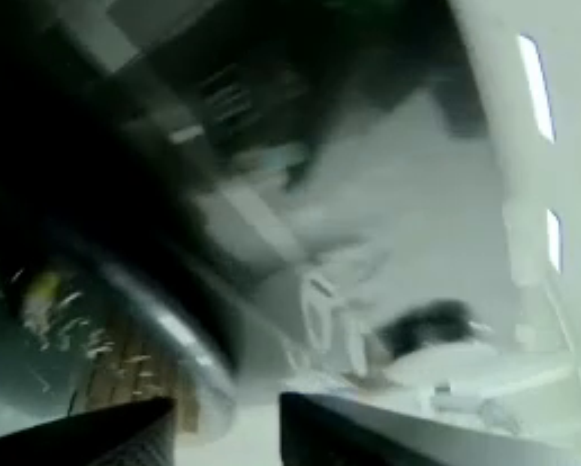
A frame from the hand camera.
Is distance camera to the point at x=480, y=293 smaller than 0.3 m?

Yes

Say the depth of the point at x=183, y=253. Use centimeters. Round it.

16 cm from the camera.

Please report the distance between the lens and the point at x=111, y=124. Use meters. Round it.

About 0.11 m from the camera.

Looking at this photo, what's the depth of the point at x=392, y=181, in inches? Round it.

About 5 in from the camera.

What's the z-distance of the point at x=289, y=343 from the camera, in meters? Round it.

0.23 m from the camera.

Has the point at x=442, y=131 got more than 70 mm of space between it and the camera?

Yes

